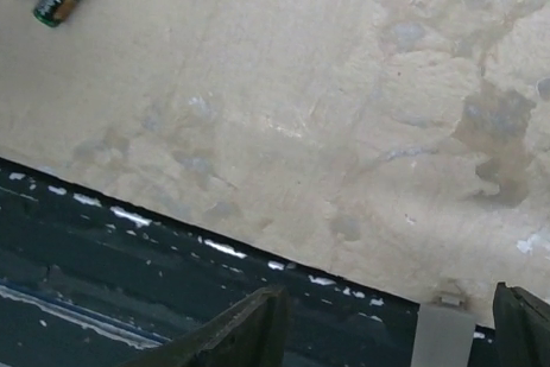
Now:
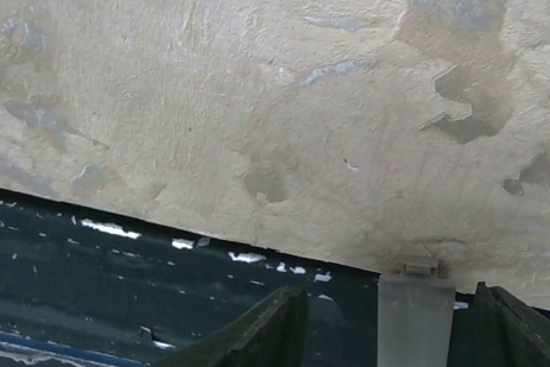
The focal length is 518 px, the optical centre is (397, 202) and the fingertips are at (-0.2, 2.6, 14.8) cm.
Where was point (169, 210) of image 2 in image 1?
[270, 239]
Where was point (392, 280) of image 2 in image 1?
[429, 309]
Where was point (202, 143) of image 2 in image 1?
[305, 193]
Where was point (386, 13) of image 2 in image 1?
[447, 119]
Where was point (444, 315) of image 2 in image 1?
[466, 341]
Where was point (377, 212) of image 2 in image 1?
[424, 256]
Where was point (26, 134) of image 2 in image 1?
[181, 174]
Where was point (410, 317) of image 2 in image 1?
[439, 341]
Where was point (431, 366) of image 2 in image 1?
out of view
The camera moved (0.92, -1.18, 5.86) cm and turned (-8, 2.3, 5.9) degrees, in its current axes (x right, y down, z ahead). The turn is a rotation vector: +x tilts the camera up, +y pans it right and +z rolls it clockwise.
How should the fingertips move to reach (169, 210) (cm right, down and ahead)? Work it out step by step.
In image 1: (270, 239)
Lens distortion: small
With the camera's turn undone = (270, 239) rotated by (8, -2.3, -5.9) degrees = (249, 181)
Shift in x = 249 - 169 = 80 px
Pixels from centre = 249 - 397 = -148 px
Depth = (focal length × move right - pixels from centre × move ahead) / shift = (518 × 0.92 - (-148) × 5.86) / 80 = (476.56 - (-867.28)) / 80 = 1343.84 / 80 = 16.8 cm
Right of the camera = (x - centre x) × depth / focal length = (169 - 397) × 16.8 / 518 = -7.4 cm
Down from the camera = (y - centre y) × depth / focal length = (210 - 202) × 16.8 / 518 = 0.3 cm
From the fingertips = (right, down, depth) - fingertips = (-7.4, 0.3, 16.8) - (-0.2, 2.6, 14.8) = (-7.2, -2.3, 2.0) cm
Between the fingers? no
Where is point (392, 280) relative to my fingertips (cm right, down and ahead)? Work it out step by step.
In image 1: (429, 309)
Lens distortion: small
With the camera's turn undone = (429, 309) rotated by (8, -2.3, -5.9) degrees = (415, 233)
Shift in y = 233 - 280 = -47 px
Pixels from centre = 233 - 202 = 31 px
Depth = (focal length × move down - pixels from centre × move ahead) / shift = (518 × (-1.18) - 31 × 5.86) / (-47) = (-611.24 - 181.66) / (-47) = -792.9 / (-47) = 16.9 cm
Right of the camera = (x - centre x) × depth / focal length = (392 - 397) × 16.9 / 518 = -0.2 cm
Down from the camera = (y - centre y) × depth / focal length = (280 - 202) × 16.9 / 518 = 2.5 cm
From the fingertips = (right, down, depth) - fingertips = (-0.2, 2.5, 16.9) - (-0.2, 2.6, 14.8) = (0.0, -0.1, 2.1) cm
Between the fingers? maybe
